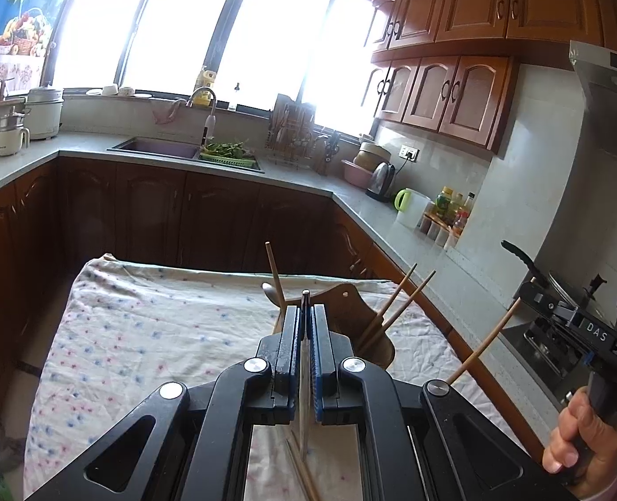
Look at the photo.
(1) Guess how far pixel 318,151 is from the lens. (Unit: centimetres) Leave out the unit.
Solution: 161.6
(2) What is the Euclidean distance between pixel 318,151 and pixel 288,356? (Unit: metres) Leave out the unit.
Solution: 1.666
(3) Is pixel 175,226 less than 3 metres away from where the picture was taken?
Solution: yes
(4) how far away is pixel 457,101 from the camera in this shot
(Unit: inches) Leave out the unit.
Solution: 36.2
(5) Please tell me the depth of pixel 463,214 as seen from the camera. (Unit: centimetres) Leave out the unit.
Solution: 110.9
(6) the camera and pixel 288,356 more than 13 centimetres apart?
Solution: no
